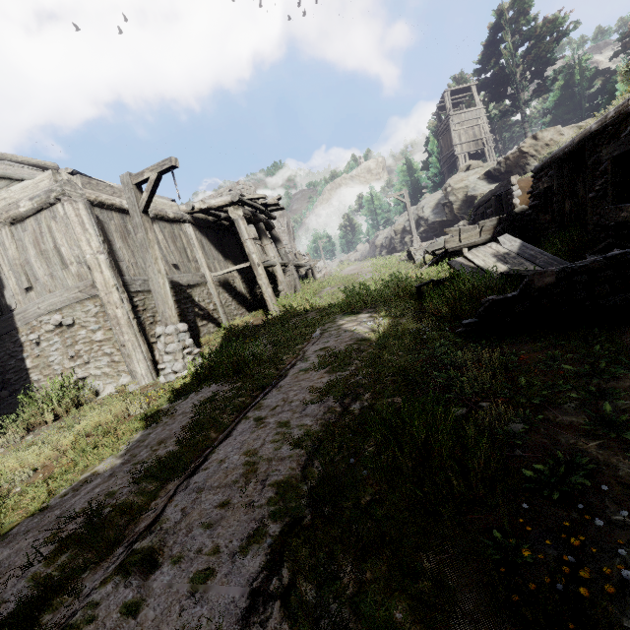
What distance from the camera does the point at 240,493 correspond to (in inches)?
103

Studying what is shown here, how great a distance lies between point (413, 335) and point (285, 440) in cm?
340

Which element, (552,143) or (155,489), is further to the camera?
(552,143)

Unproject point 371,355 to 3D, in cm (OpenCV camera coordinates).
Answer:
(86, 62, 477)

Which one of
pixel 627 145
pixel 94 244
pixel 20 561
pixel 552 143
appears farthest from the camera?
pixel 552 143

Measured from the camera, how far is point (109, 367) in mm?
7859

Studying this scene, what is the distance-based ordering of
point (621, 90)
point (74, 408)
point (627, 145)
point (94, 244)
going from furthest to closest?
point (621, 90) > point (94, 244) > point (74, 408) > point (627, 145)

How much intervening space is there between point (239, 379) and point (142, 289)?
5450 mm

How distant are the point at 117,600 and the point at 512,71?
137 ft

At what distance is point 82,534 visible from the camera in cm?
265

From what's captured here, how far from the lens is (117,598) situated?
2.01m

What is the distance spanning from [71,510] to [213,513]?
170 centimetres

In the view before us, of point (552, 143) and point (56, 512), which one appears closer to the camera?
point (56, 512)

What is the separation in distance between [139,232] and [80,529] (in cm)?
618

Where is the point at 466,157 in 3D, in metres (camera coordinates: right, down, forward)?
(14.18, -14.74, 29.56)

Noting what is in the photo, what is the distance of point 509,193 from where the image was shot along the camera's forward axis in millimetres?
13875

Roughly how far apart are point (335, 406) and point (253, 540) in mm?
1711

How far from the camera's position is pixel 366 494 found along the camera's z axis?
230 cm

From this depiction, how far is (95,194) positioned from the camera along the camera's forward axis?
844cm

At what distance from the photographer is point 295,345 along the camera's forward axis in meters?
6.90

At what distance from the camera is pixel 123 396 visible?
6.61 metres

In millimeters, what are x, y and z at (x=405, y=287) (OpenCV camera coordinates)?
(2565, -771, 8969)

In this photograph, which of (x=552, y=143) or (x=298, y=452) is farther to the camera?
(x=552, y=143)
